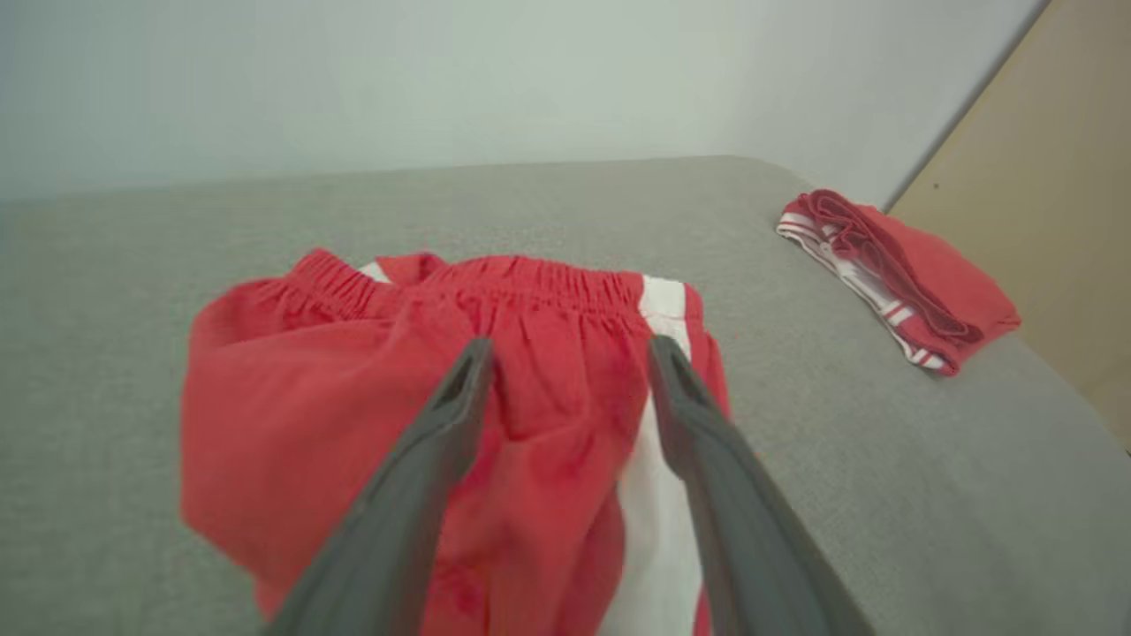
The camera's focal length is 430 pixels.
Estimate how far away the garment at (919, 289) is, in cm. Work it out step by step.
Actual size ≈ 16.3 cm
Edge pixels: (817, 190), (980, 348)
Apparent size = √((980 - 817)² + (348 - 190)²) = 227 px
Depth = focal length × actual size / apparent size = 430 × 16.3 / 227 = 30.9 cm
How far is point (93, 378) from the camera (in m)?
0.149
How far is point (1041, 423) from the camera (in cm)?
30.0
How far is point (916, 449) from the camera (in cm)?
24.1
